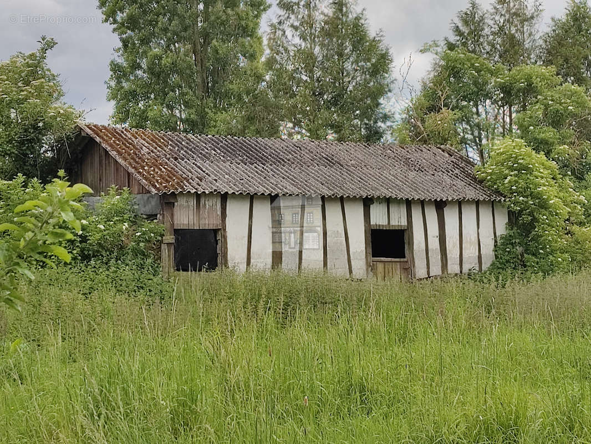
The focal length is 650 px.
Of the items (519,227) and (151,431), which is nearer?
(151,431)

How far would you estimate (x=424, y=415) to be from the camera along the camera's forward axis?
14.5 ft

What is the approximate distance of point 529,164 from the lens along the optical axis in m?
17.9

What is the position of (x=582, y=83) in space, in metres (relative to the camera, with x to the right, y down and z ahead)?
(12.74, -6.13, 29.00)

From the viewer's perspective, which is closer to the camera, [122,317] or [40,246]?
[40,246]

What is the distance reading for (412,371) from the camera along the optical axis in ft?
17.4

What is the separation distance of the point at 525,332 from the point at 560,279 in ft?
15.3

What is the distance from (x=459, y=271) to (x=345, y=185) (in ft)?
13.2

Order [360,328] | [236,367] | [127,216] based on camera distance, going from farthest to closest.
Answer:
[127,216]
[360,328]
[236,367]

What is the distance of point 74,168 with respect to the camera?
17.0 meters

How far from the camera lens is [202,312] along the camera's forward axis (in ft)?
24.6

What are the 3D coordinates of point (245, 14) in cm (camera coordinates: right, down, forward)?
(-215, -886, 2802)

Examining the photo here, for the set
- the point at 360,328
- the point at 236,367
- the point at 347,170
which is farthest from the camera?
the point at 347,170

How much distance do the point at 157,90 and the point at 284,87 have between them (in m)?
5.23

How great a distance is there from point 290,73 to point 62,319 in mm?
21796

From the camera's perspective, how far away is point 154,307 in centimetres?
813

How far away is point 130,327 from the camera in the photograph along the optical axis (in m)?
6.80

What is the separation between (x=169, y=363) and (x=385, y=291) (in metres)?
4.45

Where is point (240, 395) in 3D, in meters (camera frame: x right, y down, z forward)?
(-0.39, 1.23, 4.63)

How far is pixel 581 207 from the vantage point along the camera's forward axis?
21.6 meters

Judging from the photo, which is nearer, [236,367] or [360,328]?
[236,367]

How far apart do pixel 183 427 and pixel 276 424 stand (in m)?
0.61

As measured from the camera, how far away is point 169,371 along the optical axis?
4.87 metres
